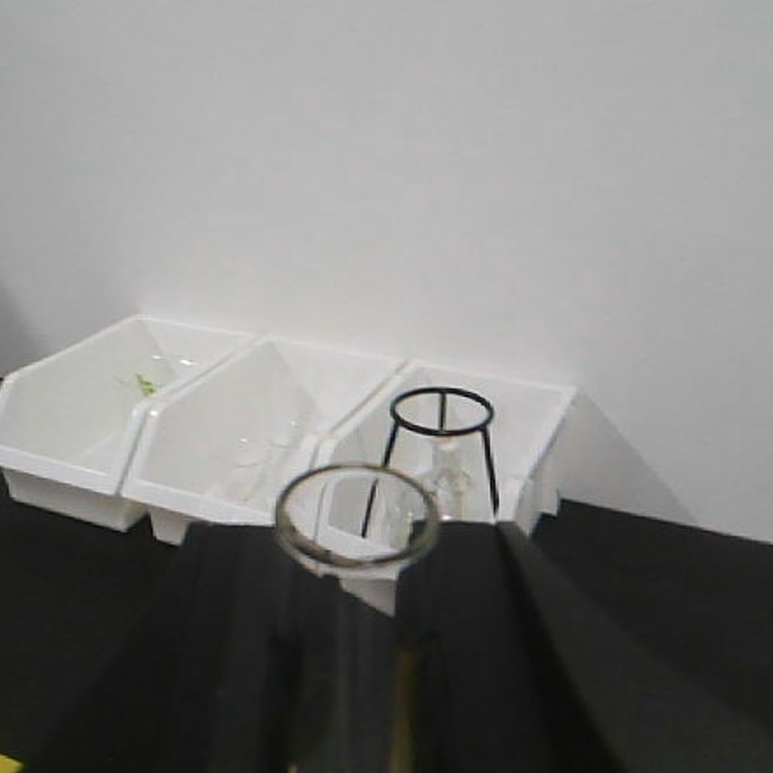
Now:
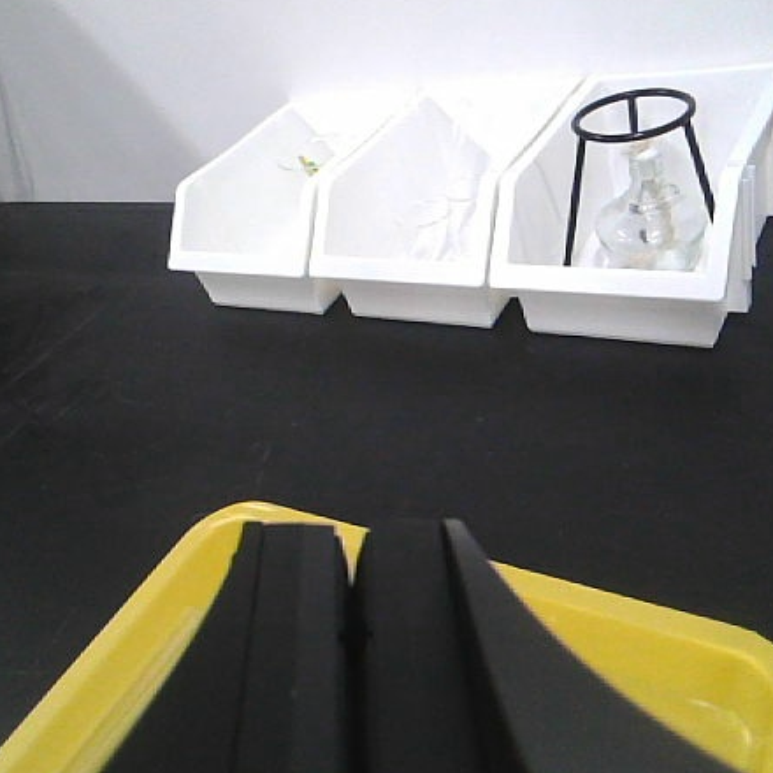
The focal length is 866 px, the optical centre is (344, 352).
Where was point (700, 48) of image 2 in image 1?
[504, 360]
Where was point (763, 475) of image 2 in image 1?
out of view
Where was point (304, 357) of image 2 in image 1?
[96, 578]
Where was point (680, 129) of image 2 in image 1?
[478, 433]
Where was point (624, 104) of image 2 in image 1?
[437, 398]
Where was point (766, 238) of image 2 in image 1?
[539, 532]
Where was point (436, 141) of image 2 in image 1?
[269, 383]
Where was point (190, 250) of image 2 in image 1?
[1, 444]
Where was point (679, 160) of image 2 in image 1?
[474, 457]
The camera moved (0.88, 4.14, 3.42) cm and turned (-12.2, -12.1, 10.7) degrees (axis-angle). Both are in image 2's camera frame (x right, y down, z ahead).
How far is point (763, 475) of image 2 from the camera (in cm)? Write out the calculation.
Same point in image 1: out of view, so can't triangulate
Depth: about 47.4 cm
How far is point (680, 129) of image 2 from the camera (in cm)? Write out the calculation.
Same point in image 1: (478, 433)
Lens distortion: small
Without the rotation = (478, 433) rotated by (12.2, 12.1, -10.7) degrees = (672, 201)
Disparity in y = 201 - 129 = 72 px
Pixels from centre = 201 - 352 = -151 px
Depth = (focal length * move down - pixels from centre * move ahead) / disparity = (866 * 4.14 - (-151) * 3.42) / 72 = (3585.24 - (-516.42)) / 72 = 4101.66 / 72 = 57.0 cm
